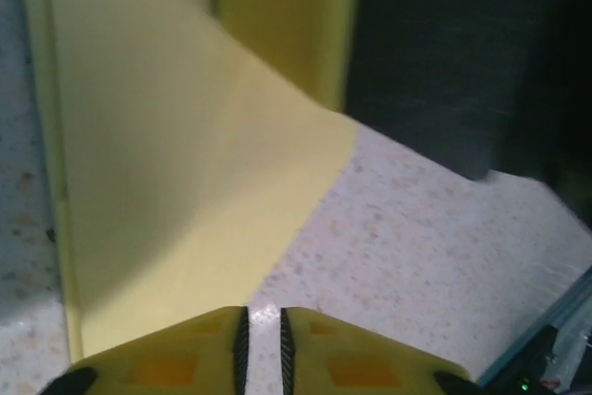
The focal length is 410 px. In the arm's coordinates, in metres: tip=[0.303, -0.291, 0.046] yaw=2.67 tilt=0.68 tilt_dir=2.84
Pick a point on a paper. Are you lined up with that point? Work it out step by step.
Paper: at (185, 156)
Going straight down, the gripper lands at: (191, 262)
Gap right in the picture ≈ 0.001 m
Gap up in the picture ≈ 0.032 m
Picture right, in the arm's axes = (cos(yaw), sin(yaw)) = (cos(2.67), sin(2.67)) = (-0.891, 0.454)
Picture up, in the arm's axes = (-sin(yaw), cos(yaw)) = (-0.454, -0.891)
Move = gap right × picture right + gap up × picture up = 0.001 × (-0.891, 0.454) + 0.032 × (-0.454, -0.891) = (-0.015, -0.028) m
Target = tip + move = (0.303, -0.291) + (-0.015, -0.028) = (0.288, -0.319) m
Distance to move = √((-0.015)² + (-0.028)²) = 0.032 m
Lined up (within 0.02 m)? 0.032 ≥ 0.02, so no
